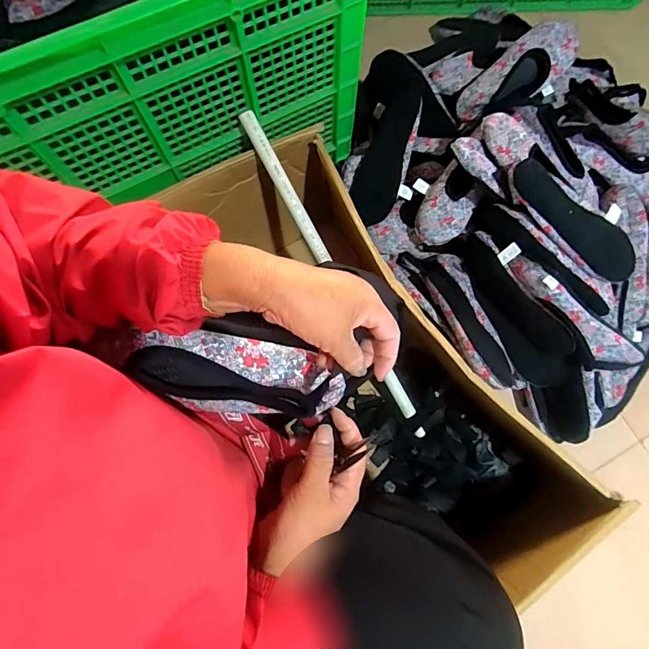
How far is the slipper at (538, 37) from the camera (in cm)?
79.6
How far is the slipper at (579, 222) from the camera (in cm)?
66.9
